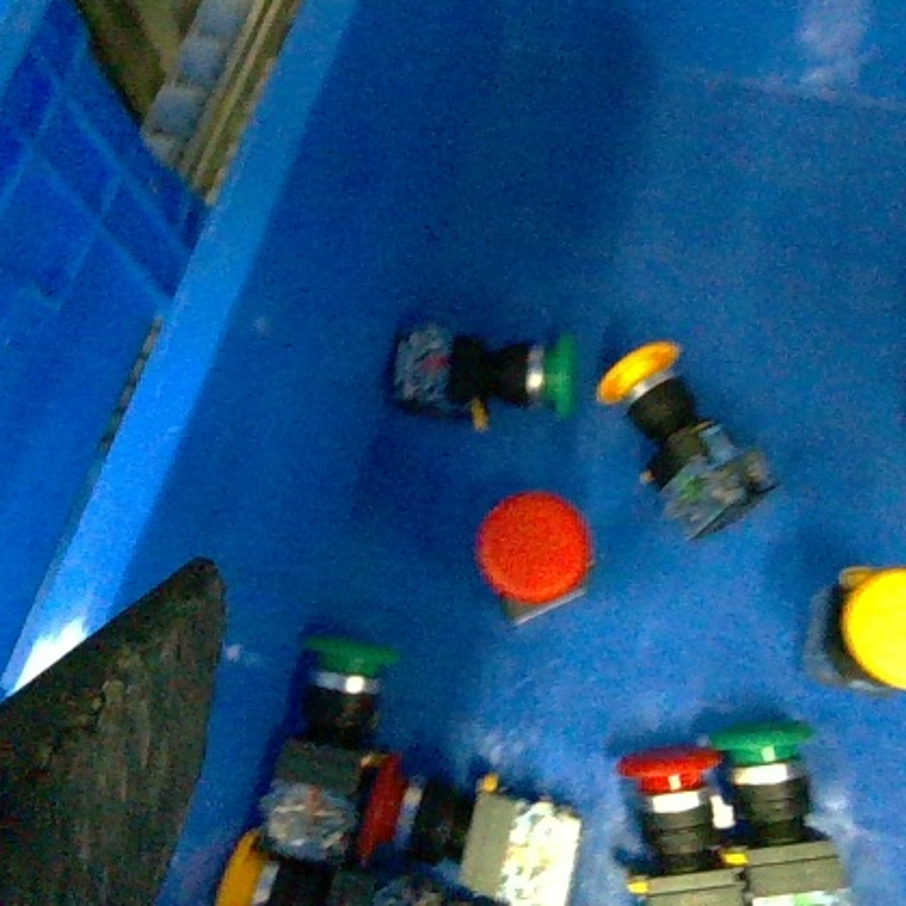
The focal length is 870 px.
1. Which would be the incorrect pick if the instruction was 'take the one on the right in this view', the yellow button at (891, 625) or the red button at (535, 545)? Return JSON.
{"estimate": "the red button"}
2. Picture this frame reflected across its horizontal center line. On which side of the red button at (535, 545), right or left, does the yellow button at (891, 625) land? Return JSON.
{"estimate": "right"}
